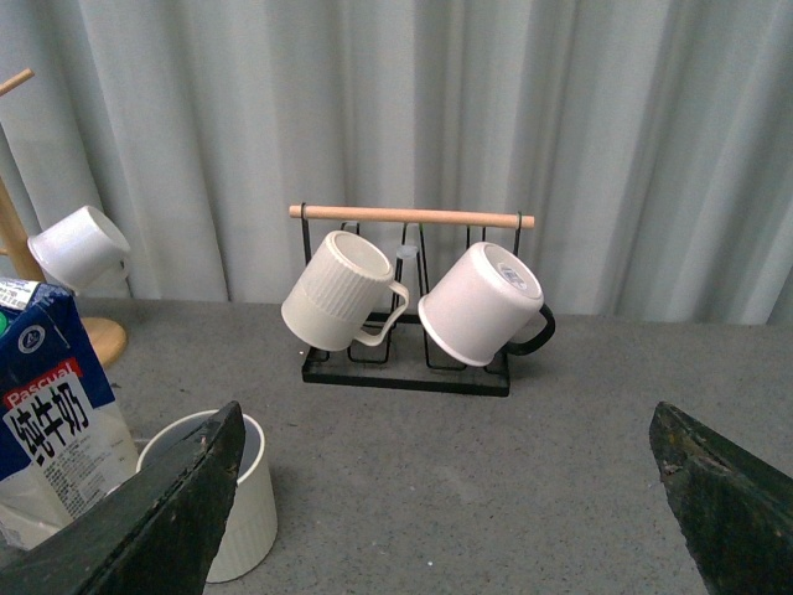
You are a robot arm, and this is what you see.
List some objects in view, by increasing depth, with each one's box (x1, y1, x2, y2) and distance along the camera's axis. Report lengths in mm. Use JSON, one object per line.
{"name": "blue and white carton", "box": [0, 278, 138, 549], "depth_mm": 287}
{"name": "white cup", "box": [138, 410, 278, 583], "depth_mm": 339}
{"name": "white mug", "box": [418, 242, 555, 367], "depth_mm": 434}
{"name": "white cup", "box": [281, 231, 409, 351], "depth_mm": 467}
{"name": "white cup", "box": [27, 206, 130, 293], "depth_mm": 509}
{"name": "black metal mug rack", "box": [290, 203, 555, 397], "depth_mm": 575}
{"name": "wooden mug tree", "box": [0, 69, 128, 368], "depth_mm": 599}

